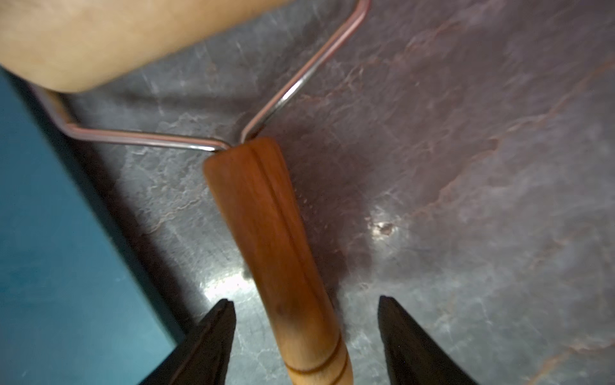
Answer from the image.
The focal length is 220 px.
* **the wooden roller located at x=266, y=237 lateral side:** Left
